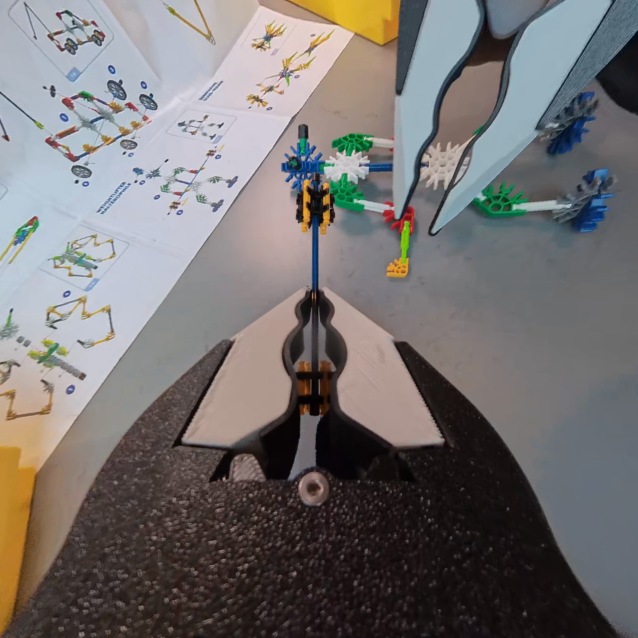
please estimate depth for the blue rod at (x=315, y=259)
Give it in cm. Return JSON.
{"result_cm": 14.8}

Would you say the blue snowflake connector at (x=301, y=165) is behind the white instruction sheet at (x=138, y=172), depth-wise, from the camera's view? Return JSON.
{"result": false}

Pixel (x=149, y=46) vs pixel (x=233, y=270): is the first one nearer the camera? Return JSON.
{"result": false}

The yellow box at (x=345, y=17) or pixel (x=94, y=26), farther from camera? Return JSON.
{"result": "yellow box at (x=345, y=17)"}

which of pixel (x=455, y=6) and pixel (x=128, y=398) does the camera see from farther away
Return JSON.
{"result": "pixel (x=128, y=398)"}

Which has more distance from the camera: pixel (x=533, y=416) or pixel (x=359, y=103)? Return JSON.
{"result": "pixel (x=359, y=103)"}

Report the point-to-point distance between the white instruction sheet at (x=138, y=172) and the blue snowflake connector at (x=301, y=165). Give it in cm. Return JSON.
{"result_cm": 21.2}

